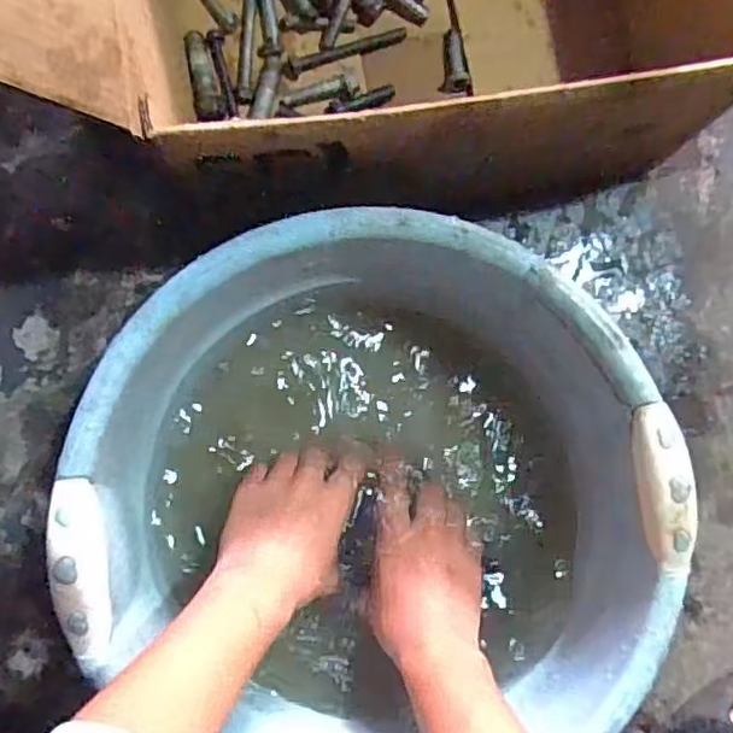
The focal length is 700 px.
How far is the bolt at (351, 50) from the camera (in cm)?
61.2
